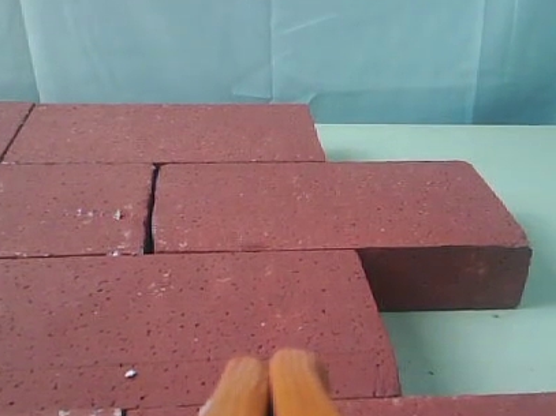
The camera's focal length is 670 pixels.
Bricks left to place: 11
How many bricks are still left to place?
There are 11 bricks left to place.

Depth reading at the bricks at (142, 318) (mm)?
approx. 342 millimetres

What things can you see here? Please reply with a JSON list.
["red bricks", "pale green surface", "light blue sheet in the background", "orange gripper fingers"]

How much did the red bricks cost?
Can't tell from a photo.

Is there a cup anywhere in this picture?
No, there's no cup.

